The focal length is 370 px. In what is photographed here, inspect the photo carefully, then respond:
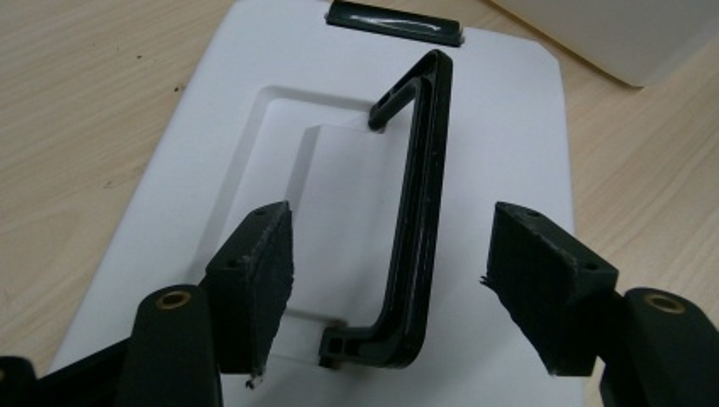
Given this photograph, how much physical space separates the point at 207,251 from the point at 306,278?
4.0 cm

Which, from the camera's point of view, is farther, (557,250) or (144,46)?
(144,46)

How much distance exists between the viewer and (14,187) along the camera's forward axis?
0.17 meters

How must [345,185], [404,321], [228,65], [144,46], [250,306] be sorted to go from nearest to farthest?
[250,306] < [404,321] < [345,185] < [228,65] < [144,46]

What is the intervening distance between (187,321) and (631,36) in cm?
24.0

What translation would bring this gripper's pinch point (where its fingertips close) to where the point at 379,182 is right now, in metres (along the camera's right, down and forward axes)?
(-0.002, -0.016, 0.038)

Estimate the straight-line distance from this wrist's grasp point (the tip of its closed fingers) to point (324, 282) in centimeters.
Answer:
3.7

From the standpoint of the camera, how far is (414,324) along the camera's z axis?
8.9cm

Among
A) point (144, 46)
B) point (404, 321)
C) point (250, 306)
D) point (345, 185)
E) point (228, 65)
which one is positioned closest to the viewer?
point (250, 306)

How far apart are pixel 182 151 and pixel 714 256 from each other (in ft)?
0.82

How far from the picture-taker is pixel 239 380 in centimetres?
11.4

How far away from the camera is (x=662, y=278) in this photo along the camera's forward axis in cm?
17.0

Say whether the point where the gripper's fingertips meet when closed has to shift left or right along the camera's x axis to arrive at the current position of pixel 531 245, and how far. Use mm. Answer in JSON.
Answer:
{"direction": "right", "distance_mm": 29}

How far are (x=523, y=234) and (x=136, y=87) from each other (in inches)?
8.21

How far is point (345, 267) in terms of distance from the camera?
0.450 ft

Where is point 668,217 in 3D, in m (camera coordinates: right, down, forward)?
(0.155, 0.007, 0.183)

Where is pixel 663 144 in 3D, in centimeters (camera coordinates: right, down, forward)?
(16.7, -3.2, 20.0)

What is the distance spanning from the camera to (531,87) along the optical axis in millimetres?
178

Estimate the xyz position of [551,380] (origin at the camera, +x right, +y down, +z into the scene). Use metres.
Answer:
(0.067, 0.061, 0.126)

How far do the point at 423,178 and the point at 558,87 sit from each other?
11.9 cm

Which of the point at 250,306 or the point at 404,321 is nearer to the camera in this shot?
the point at 250,306

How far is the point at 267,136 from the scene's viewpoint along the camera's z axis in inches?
6.49

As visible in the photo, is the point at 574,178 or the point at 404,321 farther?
the point at 574,178

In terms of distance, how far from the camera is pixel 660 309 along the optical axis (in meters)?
0.06

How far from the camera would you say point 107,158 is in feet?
0.59

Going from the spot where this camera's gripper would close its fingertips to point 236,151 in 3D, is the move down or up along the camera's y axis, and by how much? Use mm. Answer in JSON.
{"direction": "up", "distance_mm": 30}

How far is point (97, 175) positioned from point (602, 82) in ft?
0.92
